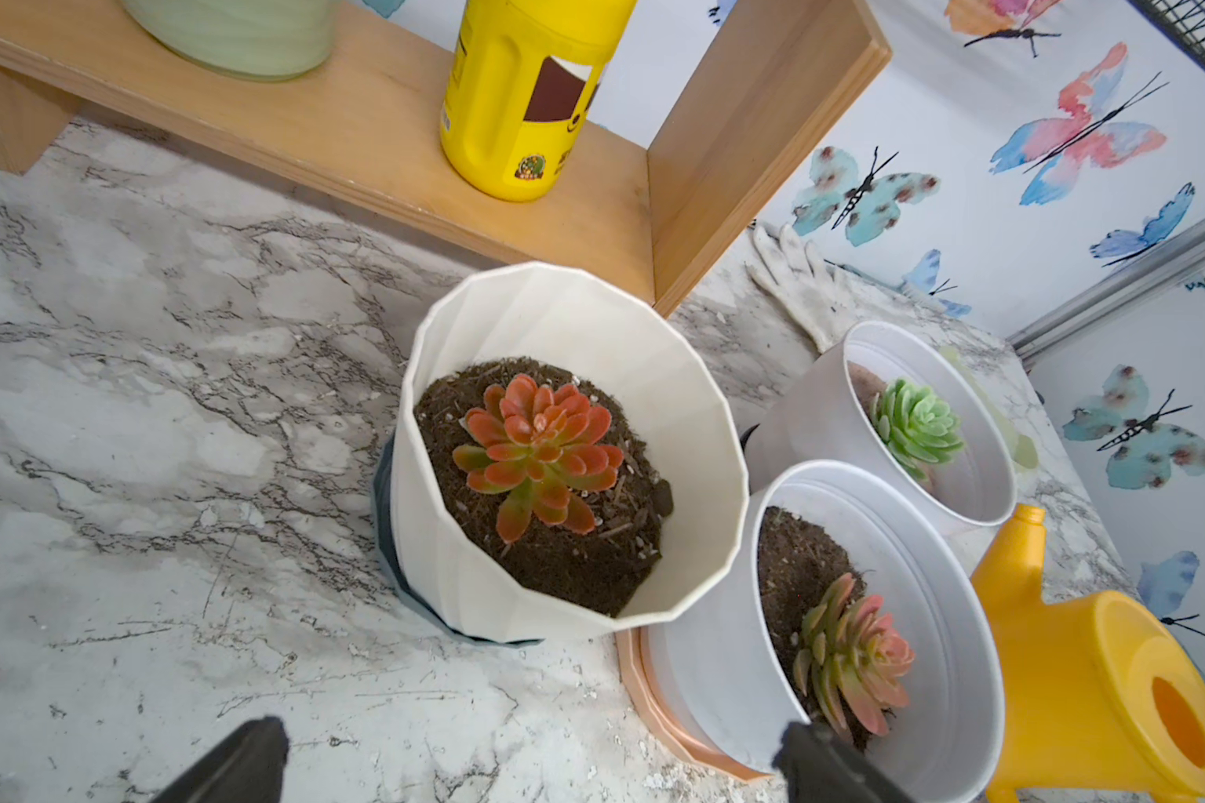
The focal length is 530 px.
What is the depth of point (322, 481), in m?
0.272
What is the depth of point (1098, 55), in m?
0.473
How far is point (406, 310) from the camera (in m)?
0.340
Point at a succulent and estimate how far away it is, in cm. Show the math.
Pixel: (543, 428)
Endpoints: (508, 542), (562, 385)
Apparent span = sqrt((562 - 508)^2 + (542 - 385)^2) = 166 px
True span: about 6.8 cm
Distance from the camera = focal length * true span / apparent span = 530 * 6.8 / 166 = 21.7 cm
